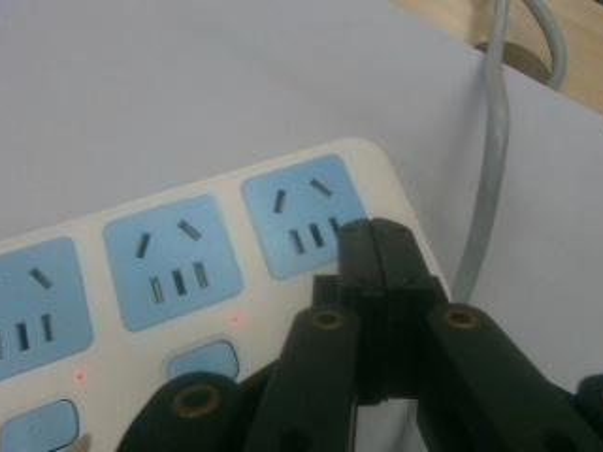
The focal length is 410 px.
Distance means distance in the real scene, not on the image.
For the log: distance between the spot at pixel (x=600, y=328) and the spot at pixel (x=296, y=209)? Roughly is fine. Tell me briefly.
Straight line: 124 mm.
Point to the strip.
(x=172, y=274)
